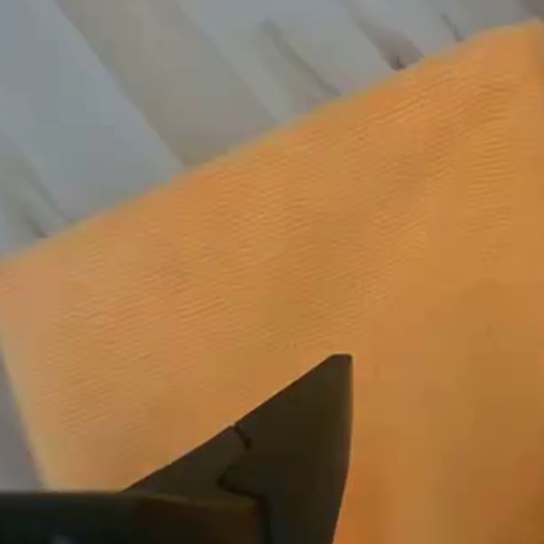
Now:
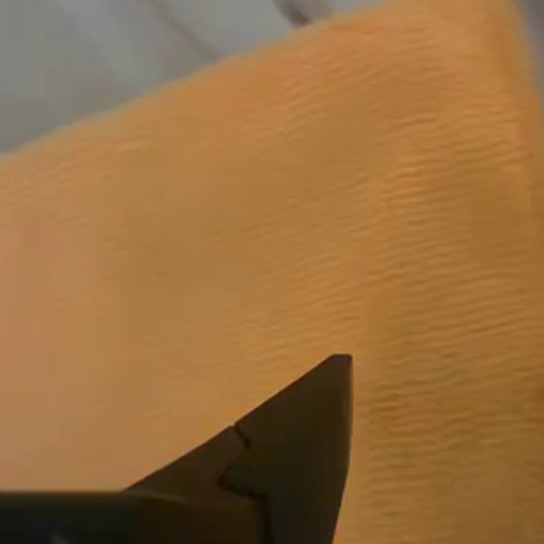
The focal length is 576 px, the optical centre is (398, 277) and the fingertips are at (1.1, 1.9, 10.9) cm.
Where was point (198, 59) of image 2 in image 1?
[322, 97]
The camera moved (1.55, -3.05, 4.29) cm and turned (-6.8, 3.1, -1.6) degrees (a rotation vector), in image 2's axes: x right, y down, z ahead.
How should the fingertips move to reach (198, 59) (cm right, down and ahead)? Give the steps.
Match in image 1: (322, 97)
Lens distortion: small
With the camera's turn undone = (322, 97) rotated by (6.8, -3.1, 1.6) degrees = (292, 14)
Disparity in x = 292 - 198 = 94 px
Pixels from centre = 292 - 398 = -106 px
Depth = (focal length × move right - pixels from centre × move ahead) / disparity = (576 × 1.55 - (-106) × 4.29) / 94 = (892.8 - (-454.74)) / 94 = 1347.54 / 94 = 14.3 cm
Right of the camera = (x - centre x) × depth / focal length = (198 - 398) × 14.3 / 576 = -5.0 cm
Down from the camera = (y - centre y) × depth / focal length = (59 - 277) × 14.3 / 576 = -5.4 cm
From the fingertips = (right, down, depth) - fingertips = (-5.0, -5.4, 14.3) - (1.1, 1.9, 10.9) = (-6.1, -7.3, 3.4) cm
Is that point where the fingertips would close? no
